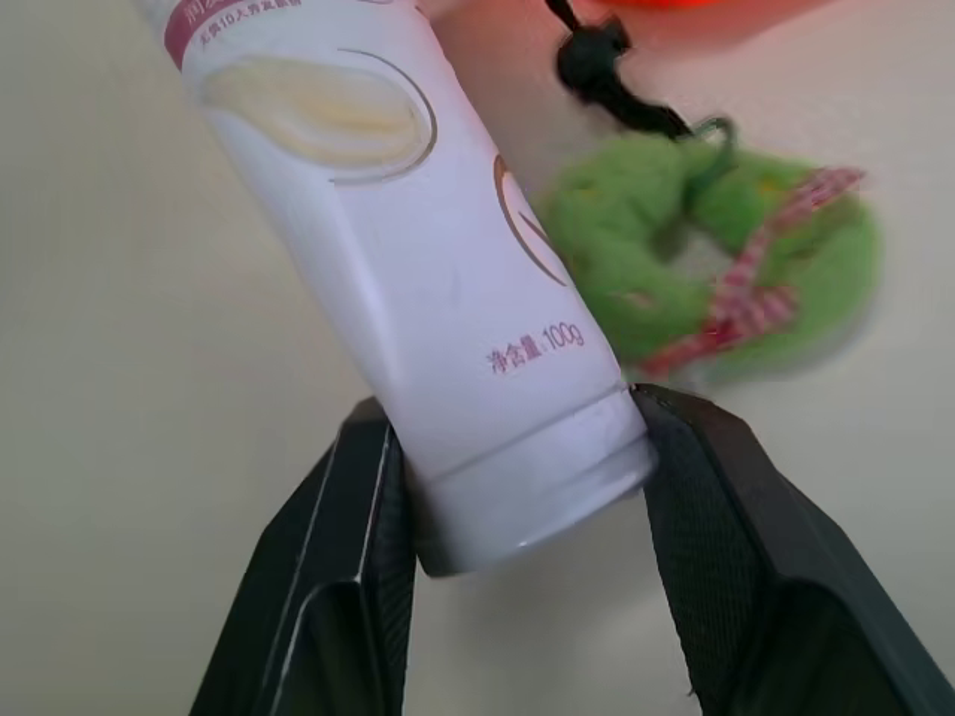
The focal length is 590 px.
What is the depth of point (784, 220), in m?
0.136
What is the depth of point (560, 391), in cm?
8.2
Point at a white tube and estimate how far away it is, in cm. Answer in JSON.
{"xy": [336, 105], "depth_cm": 9.1}
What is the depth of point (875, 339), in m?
0.140
